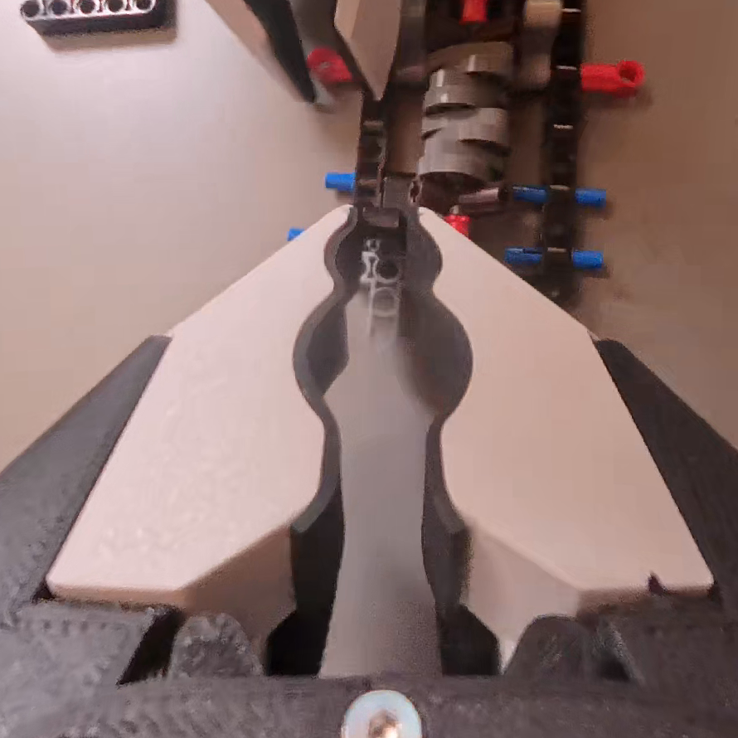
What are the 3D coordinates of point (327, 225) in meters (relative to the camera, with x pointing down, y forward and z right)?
(-0.028, 0.121, -0.008)

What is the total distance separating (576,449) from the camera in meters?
0.080

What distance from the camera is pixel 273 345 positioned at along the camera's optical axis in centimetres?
9.5

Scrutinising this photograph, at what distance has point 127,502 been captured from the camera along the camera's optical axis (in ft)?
0.248

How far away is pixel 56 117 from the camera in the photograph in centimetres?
18.5

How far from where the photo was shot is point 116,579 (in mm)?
69

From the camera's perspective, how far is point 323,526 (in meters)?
0.075

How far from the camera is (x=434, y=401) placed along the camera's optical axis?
6.84 inches

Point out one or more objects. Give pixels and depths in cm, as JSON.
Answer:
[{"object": "loose black L-shaped beam", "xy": [108, 2], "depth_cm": 17.7}]

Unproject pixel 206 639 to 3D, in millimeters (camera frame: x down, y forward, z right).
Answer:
(23, 64, -14)

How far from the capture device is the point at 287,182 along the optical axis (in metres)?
0.179
